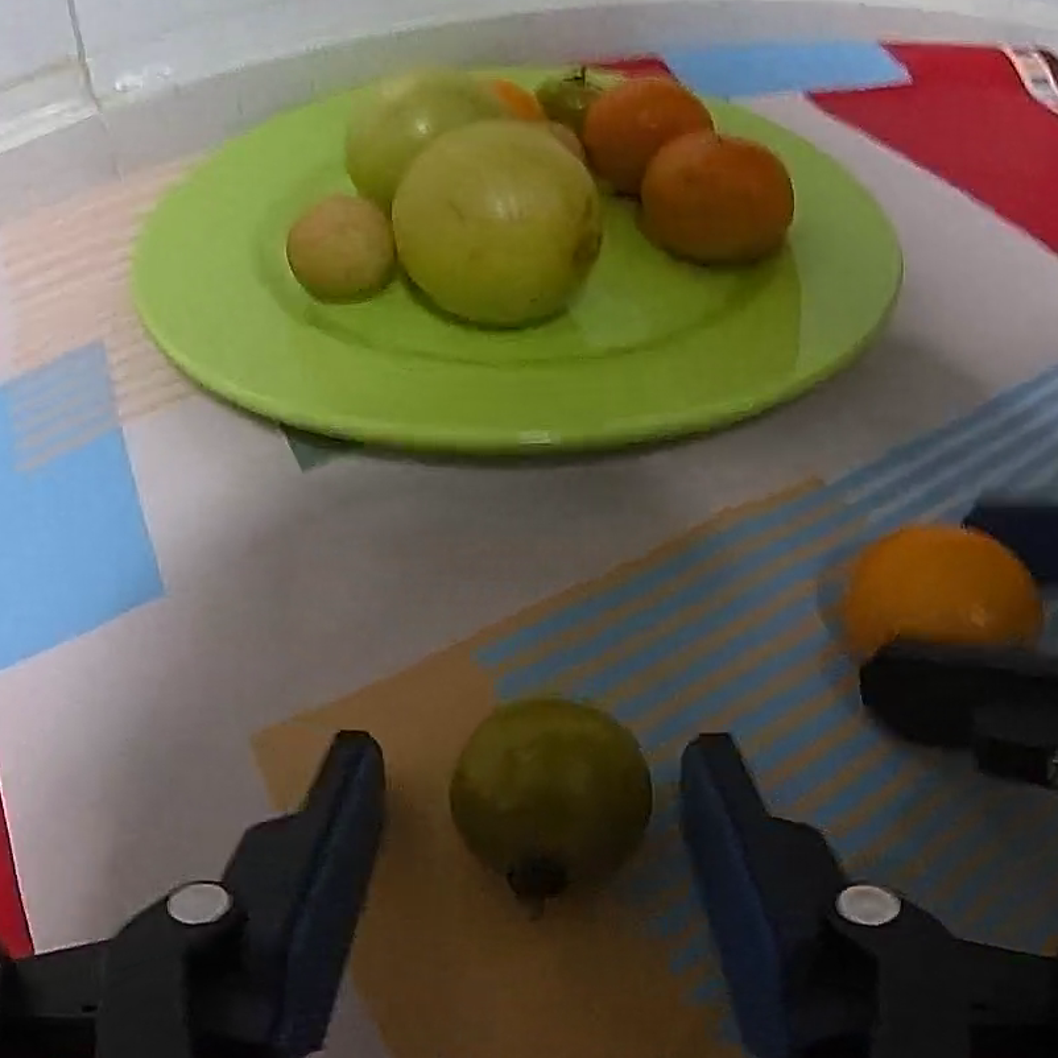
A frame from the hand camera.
**Question:** Scanning the photo from its right edge to its left, does the centre come before or after the orange fruit at column 945, row 589?
**Answer:** After

**Question:** In a horizontally flipped copy of this photo, which side of the orange fruit at column 945, row 589 would the small green fruit at column 552, row 802 be on: left or right?
**Answer:** Right

**Question:** Would the centre of the photo get closer to the green plate at column 727, row 391 if the green plate at column 727, row 391 were nudged slightly rightward?
**Answer:** No

